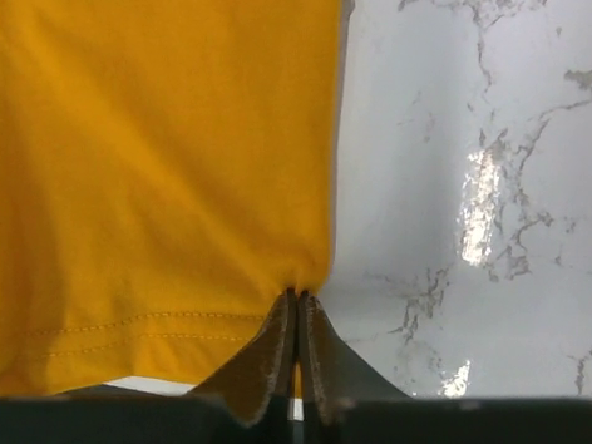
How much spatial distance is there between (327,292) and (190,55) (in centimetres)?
8.1

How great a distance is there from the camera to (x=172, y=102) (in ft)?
0.48

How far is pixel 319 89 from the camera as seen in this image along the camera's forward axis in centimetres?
13.8

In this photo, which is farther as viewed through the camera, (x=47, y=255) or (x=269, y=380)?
(x=47, y=255)

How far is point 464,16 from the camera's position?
0.13 metres

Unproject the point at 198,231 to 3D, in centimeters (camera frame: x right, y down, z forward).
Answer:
(-3.0, 0.3, 15.0)

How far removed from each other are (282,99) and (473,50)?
5.3 centimetres

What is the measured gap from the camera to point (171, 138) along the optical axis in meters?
0.15

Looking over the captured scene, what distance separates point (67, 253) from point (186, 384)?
5.9 centimetres

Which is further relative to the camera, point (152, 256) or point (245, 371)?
point (152, 256)

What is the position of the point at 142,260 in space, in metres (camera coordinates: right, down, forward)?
(-0.049, 0.012, 0.157)

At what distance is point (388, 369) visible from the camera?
0.15 metres

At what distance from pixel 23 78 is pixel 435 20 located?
12.6 cm

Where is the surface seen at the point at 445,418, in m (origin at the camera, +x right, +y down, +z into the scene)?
(0.010, 0.013, 0.033)

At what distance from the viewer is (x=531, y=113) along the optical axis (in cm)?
12.9

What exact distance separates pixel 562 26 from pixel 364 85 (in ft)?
0.17

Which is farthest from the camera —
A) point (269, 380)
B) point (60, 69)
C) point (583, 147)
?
point (60, 69)

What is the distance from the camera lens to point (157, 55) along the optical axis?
0.14m

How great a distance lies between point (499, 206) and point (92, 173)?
4.85 inches

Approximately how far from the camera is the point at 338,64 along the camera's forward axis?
0.14 meters

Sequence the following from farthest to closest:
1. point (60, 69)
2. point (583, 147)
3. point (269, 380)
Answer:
point (60, 69), point (583, 147), point (269, 380)

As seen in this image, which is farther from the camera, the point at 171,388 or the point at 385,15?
the point at 171,388

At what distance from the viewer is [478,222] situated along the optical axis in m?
0.14
